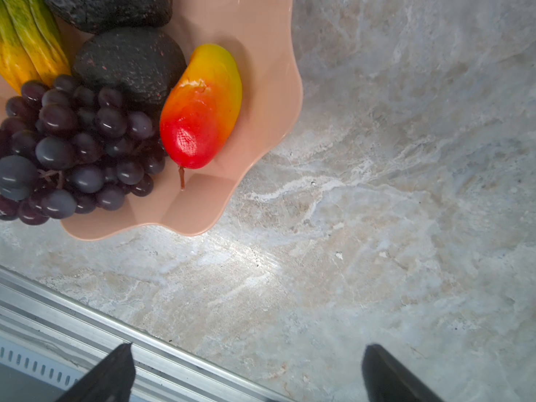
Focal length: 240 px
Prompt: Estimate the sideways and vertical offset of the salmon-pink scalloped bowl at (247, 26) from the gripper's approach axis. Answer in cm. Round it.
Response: Move the gripper 1 centimetre to the left and 13 centimetres up.

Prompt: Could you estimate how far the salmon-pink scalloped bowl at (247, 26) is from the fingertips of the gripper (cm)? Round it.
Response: Close to 20 centimetres.

